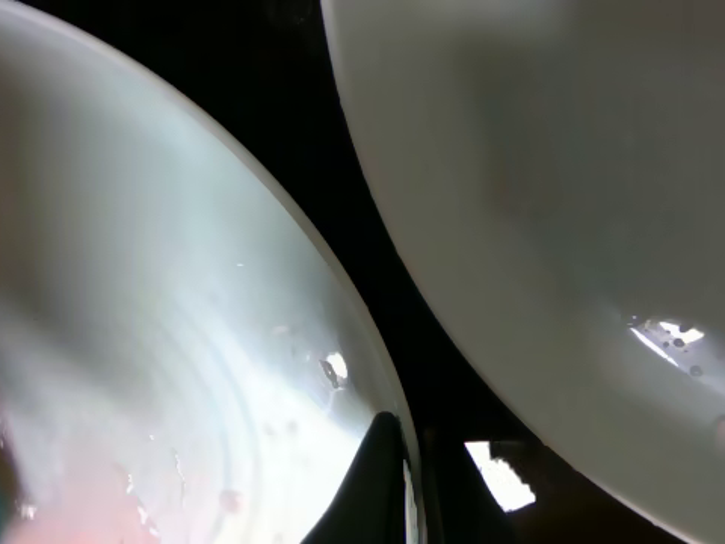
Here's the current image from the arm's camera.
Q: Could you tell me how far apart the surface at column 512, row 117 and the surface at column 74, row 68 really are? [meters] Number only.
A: 0.077
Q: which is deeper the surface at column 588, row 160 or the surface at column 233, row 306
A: surface at column 233, row 306
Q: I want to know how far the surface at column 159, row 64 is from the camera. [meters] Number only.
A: 0.092
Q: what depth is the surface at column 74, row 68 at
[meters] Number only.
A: 0.090
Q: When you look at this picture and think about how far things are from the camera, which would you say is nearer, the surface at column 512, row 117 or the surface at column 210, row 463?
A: surface at column 512, row 117
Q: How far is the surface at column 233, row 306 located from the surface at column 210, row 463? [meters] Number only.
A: 0.039
